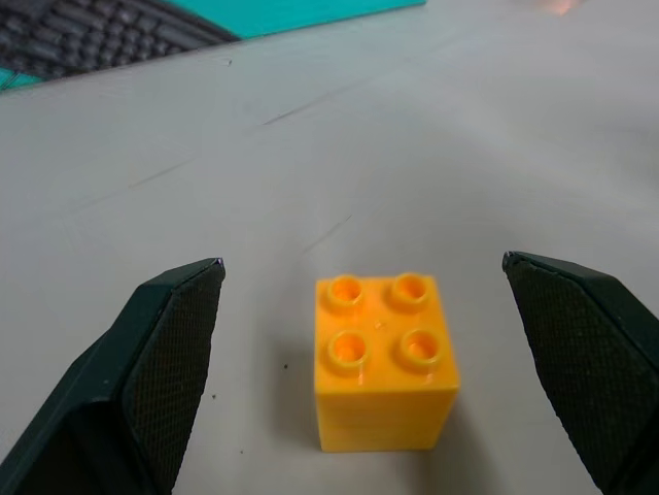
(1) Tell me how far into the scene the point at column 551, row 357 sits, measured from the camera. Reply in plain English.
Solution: The depth of the point at column 551, row 357 is 0.082 m.
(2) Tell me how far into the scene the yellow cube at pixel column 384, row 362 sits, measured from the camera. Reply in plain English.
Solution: The depth of the yellow cube at pixel column 384, row 362 is 0.095 m.
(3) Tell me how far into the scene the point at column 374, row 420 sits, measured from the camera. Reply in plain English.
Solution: The depth of the point at column 374, row 420 is 0.101 m.
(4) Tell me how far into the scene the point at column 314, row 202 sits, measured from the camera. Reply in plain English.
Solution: The depth of the point at column 314, row 202 is 0.194 m.
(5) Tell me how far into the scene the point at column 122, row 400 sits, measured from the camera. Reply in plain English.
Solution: The depth of the point at column 122, row 400 is 0.055 m.
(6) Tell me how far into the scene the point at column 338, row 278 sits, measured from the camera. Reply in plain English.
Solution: The depth of the point at column 338, row 278 is 0.110 m.
